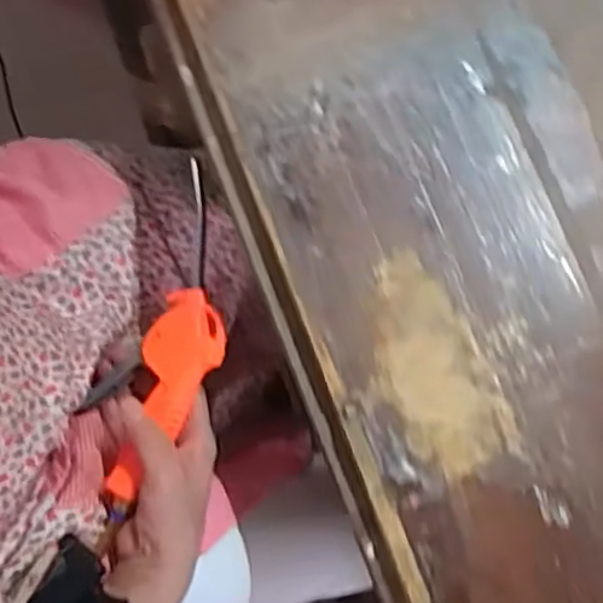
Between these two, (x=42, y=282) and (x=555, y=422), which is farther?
(x=42, y=282)

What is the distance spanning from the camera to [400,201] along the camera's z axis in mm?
468

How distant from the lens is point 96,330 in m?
0.533

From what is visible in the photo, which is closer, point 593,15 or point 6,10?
point 593,15

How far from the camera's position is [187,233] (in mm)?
605

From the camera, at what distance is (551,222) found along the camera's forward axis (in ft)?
1.538

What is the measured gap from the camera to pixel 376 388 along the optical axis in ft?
1.443

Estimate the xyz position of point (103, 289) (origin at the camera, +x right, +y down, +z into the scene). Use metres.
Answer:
(-0.142, -0.009, 0.563)

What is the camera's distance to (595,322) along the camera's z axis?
1.483ft

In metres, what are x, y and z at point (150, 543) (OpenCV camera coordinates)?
(-0.091, 0.146, 0.470)

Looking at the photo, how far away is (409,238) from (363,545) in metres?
0.177

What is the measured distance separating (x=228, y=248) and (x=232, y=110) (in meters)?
0.153

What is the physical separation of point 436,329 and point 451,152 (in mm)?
109

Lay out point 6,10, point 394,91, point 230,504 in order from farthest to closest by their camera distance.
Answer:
point 6,10 > point 230,504 > point 394,91

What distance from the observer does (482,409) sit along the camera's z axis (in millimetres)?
438

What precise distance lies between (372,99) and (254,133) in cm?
7.5

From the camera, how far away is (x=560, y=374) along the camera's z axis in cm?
44.5

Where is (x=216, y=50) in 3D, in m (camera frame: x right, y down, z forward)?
(-0.052, -0.153, 0.487)

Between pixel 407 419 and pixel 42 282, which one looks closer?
pixel 407 419

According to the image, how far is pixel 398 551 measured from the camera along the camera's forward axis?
1.384 feet

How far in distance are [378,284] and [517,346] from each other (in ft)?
0.282

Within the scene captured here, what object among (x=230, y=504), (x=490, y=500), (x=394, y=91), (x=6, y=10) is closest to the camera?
(x=490, y=500)

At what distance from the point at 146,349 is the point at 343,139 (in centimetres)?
18.4
